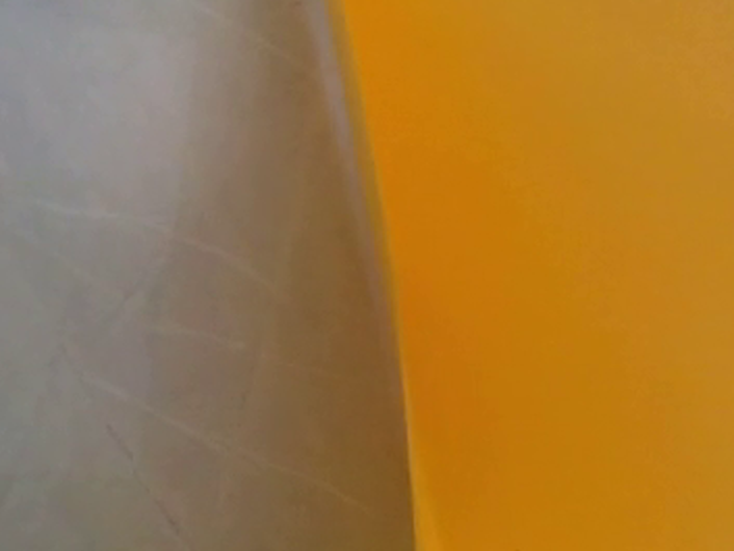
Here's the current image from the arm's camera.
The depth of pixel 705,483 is eleven centimetres.
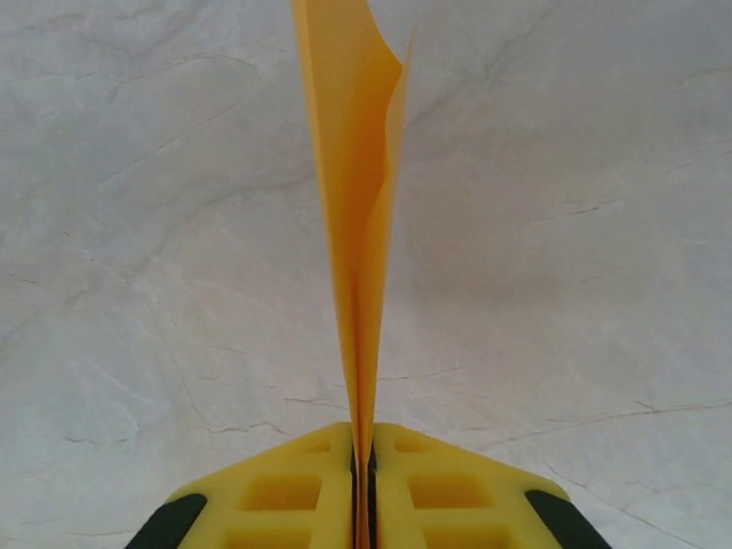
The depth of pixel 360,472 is seven centimetres.
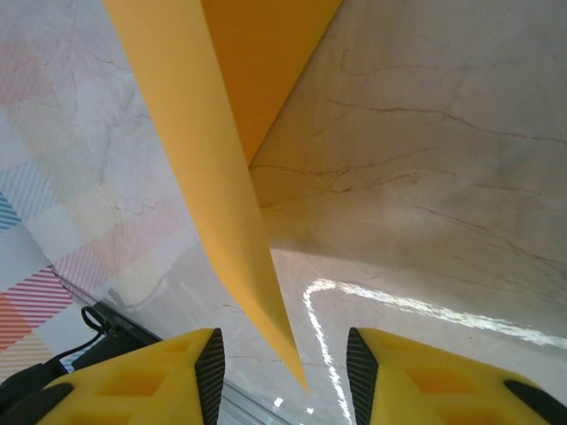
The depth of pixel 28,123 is twenty-five centimetres.
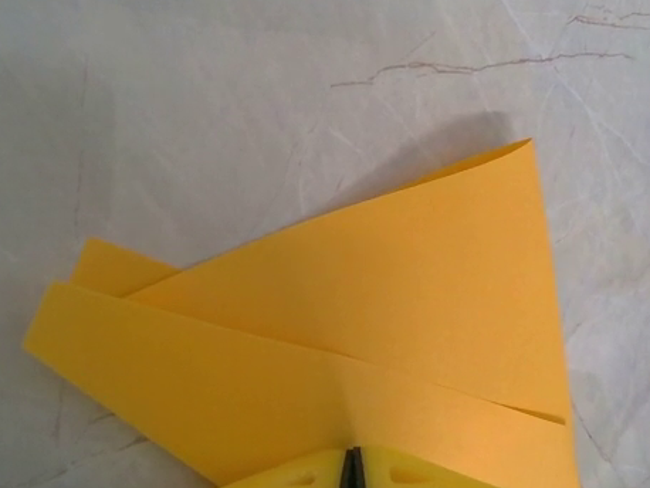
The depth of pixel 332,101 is eight centimetres.
